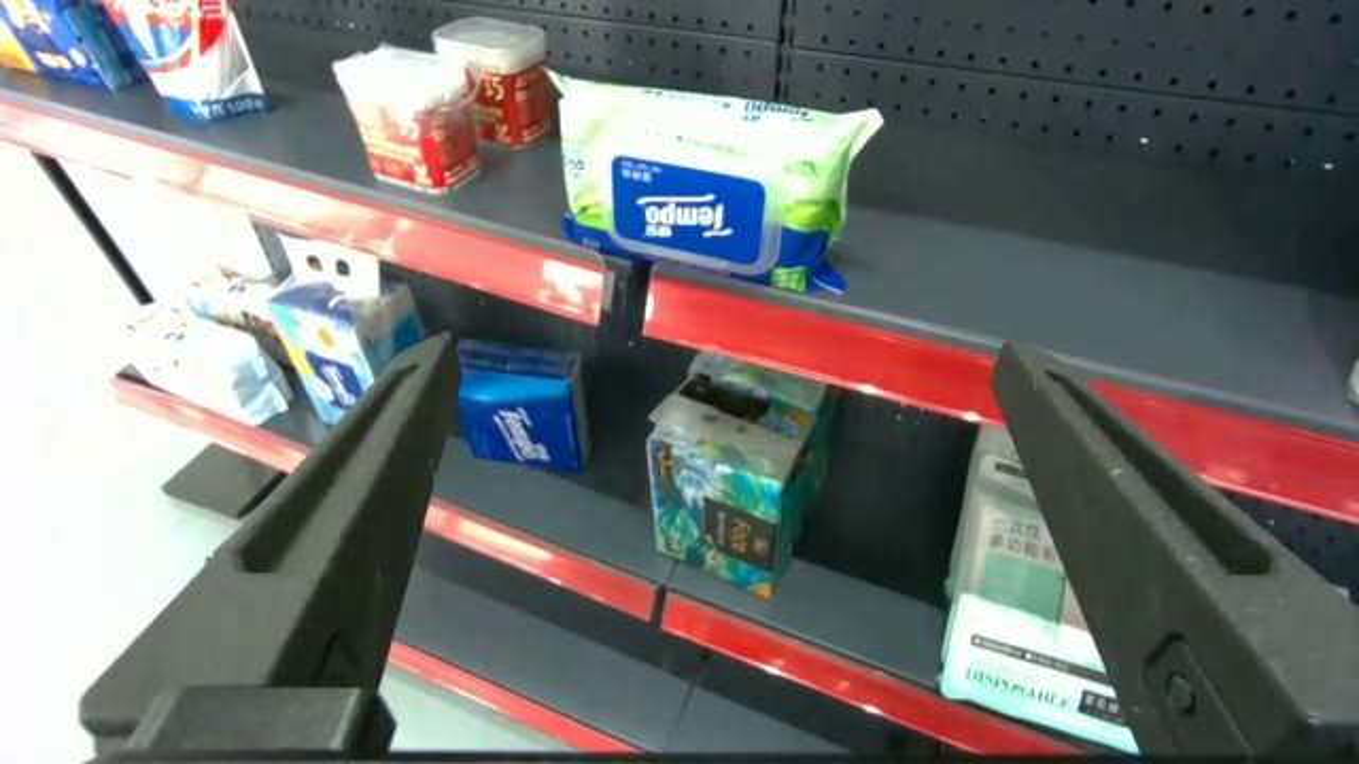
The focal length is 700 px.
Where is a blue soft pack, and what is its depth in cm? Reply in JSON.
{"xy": [521, 404], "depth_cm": 72.8}
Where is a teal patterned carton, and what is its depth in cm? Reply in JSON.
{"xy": [733, 478], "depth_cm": 59.3}
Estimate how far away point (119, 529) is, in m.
1.206
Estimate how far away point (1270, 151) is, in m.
0.514
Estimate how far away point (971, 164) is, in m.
0.553
